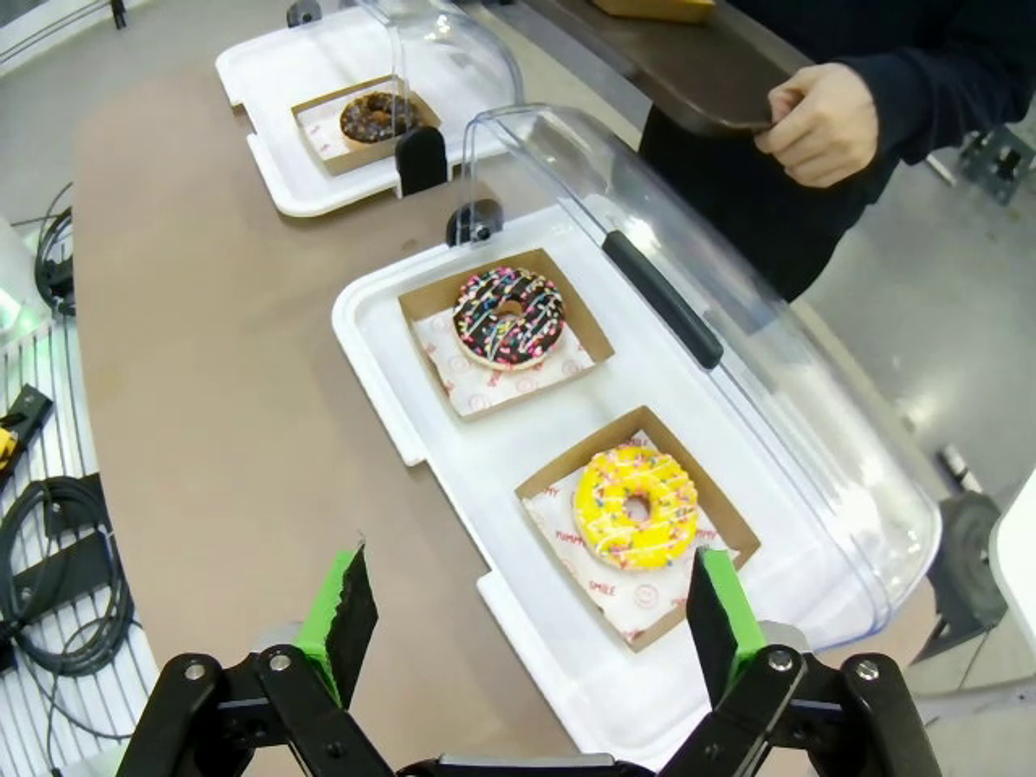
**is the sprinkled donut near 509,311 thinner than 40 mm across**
No

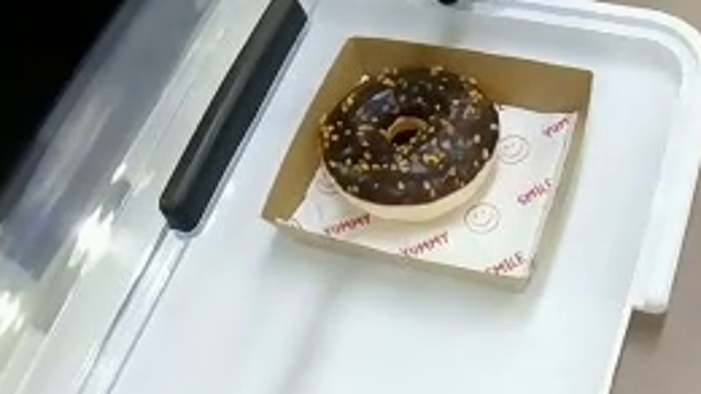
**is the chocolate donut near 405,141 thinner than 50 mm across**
No

